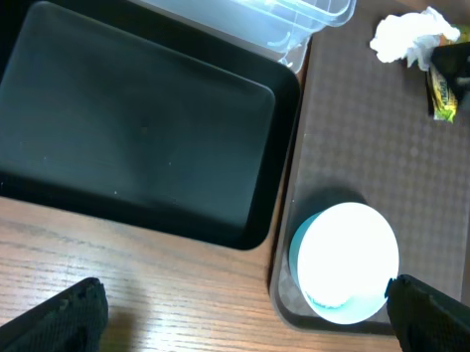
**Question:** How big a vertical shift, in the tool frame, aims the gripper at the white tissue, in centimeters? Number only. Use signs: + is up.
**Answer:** 6.0

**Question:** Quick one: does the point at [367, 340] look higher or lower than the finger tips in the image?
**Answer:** lower

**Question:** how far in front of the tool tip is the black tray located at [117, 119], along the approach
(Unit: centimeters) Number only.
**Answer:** 22.7

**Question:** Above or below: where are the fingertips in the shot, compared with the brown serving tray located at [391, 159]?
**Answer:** below

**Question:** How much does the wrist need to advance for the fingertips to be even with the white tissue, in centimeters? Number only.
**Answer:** 35.9

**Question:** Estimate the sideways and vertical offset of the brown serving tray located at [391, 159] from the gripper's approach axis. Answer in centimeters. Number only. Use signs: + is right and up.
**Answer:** (18.5, -8.4)

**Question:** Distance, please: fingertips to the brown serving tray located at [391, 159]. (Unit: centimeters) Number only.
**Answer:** 36.5

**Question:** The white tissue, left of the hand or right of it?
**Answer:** right

